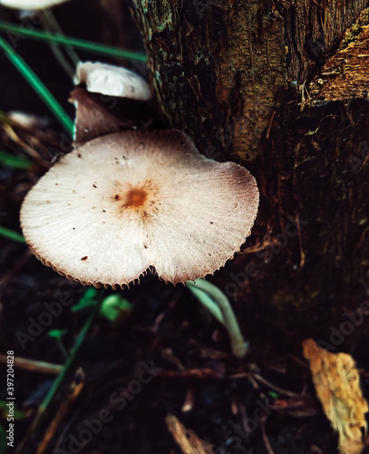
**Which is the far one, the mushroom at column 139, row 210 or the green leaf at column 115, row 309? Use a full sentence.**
Ranking the mushroom at column 139, row 210 and the green leaf at column 115, row 309 by depth, the farther comes out as the green leaf.

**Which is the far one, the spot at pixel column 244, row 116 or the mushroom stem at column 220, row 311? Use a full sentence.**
Ranking the spot at pixel column 244, row 116 and the mushroom stem at column 220, row 311 by depth, the farther comes out as the mushroom stem at column 220, row 311.

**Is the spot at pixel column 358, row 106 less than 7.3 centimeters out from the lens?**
nope

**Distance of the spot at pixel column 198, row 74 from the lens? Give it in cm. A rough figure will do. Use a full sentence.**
From the viewpoint of this photo, the spot at pixel column 198, row 74 is 10 centimeters away.

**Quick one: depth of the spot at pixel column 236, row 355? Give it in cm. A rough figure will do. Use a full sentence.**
Seen from the camera, the spot at pixel column 236, row 355 lies at a depth of 14 centimeters.

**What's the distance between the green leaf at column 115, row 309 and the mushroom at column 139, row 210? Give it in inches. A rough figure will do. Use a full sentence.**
A string stretched from the green leaf at column 115, row 309 to the mushroom at column 139, row 210 would measure 2 inches.

